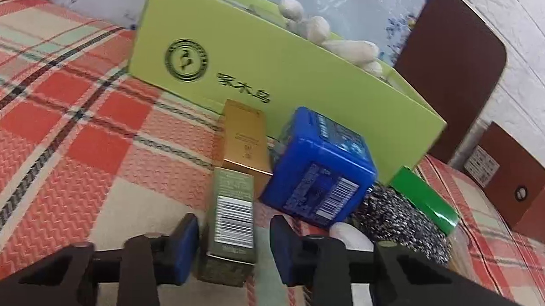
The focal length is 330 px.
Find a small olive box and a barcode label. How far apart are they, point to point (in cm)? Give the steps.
Small olive box: at (228, 253), depth ~ 12.6 cm
Barcode label: at (235, 219), depth ~ 14.1 cm
Difference in the image plane ~ 1.1 cm
Depth difference = 14.1 - 12.6 = 1.5 cm
Total distance = sqrt(difference in the image plane**2 + depth difference**2) = sqrt(1.1**2 + 1.5**2) = 1.9 cm
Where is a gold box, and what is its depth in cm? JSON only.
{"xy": [245, 149], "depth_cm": 20.2}
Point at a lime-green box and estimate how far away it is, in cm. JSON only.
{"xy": [213, 42], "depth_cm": 24.4}
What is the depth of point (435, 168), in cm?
41.2
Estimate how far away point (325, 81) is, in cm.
24.8
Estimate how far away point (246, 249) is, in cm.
12.9
